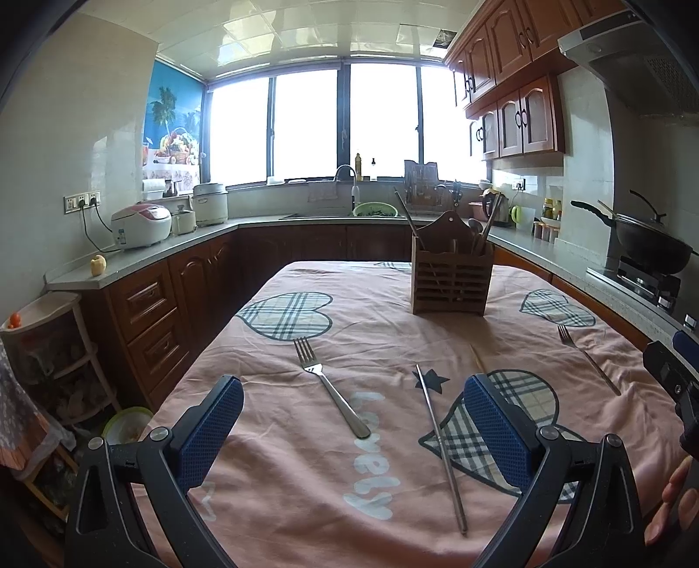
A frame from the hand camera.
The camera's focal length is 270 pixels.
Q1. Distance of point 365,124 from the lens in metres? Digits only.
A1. 2.26

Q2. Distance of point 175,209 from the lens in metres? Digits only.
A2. 1.64

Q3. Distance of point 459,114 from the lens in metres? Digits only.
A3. 2.10

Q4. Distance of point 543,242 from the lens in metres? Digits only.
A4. 1.11

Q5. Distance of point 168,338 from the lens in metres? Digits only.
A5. 1.05

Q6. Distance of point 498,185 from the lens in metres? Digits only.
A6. 2.23

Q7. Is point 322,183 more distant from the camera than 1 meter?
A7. Yes

